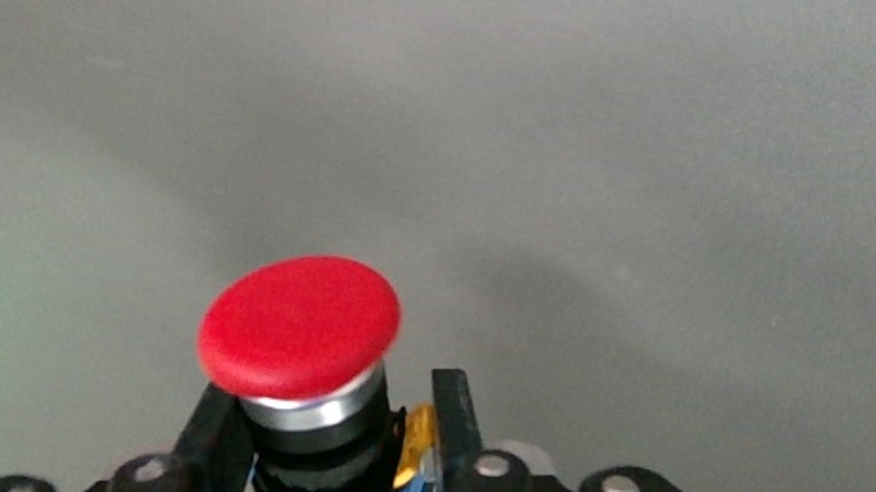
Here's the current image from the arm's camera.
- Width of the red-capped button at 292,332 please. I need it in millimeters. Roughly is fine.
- Something like 35 millimeters.
